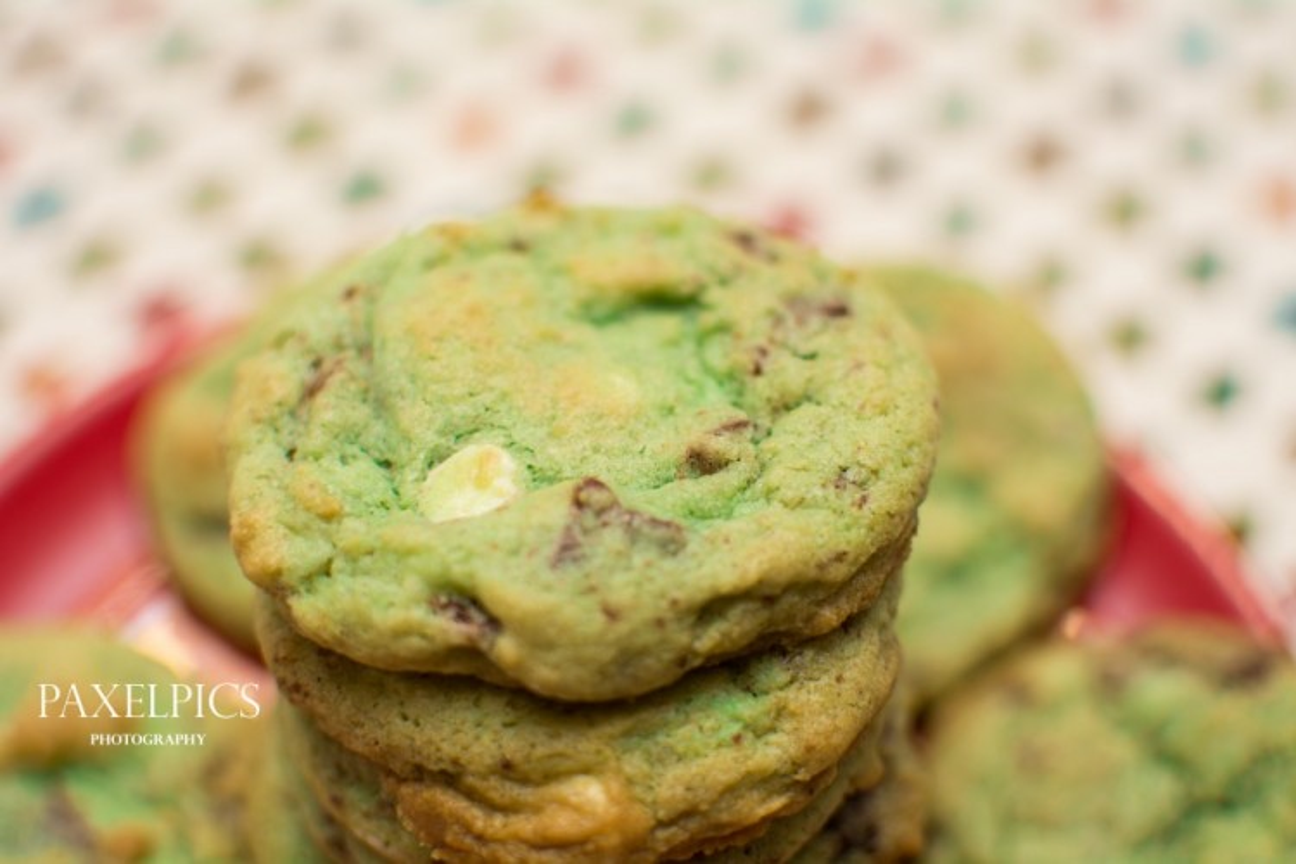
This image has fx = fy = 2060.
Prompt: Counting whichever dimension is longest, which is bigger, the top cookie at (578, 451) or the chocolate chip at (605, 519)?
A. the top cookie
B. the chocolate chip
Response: A

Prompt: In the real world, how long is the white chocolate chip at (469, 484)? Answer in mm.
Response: 10 mm.

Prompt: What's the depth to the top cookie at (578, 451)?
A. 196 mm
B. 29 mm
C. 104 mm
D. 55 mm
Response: A

